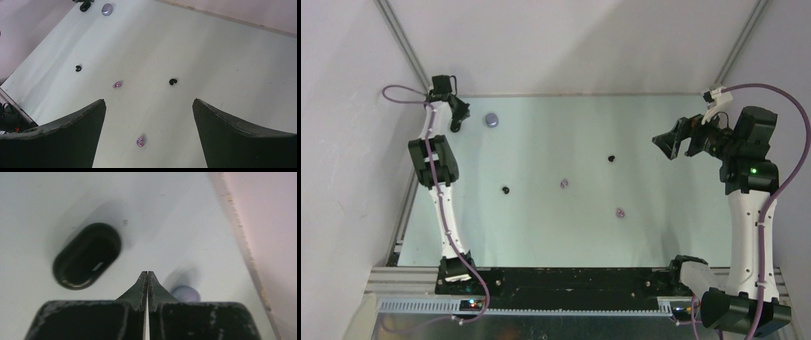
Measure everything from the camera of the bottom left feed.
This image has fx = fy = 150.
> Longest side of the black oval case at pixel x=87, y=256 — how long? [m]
0.066 metres
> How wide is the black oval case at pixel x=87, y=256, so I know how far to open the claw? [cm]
3.8 centimetres
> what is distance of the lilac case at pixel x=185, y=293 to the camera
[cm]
19.5 centimetres
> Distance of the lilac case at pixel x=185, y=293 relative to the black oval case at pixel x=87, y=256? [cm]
12.9 centimetres
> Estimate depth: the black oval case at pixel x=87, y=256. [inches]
5.0 inches
